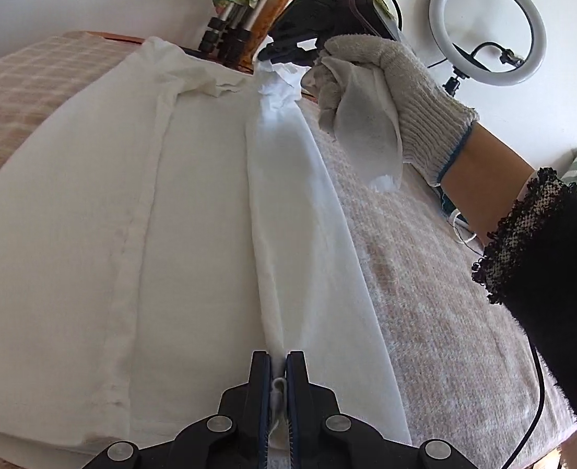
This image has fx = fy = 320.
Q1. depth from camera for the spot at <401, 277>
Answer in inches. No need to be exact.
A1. It's roughly 10 in from the lens.

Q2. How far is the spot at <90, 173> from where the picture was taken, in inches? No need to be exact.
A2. 6 in or so.

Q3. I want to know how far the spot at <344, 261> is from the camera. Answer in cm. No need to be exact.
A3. 21 cm or so.

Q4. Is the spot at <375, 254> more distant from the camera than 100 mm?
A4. Yes.

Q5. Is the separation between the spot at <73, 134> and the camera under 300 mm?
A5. Yes.

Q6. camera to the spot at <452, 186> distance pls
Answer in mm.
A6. 205 mm or so.

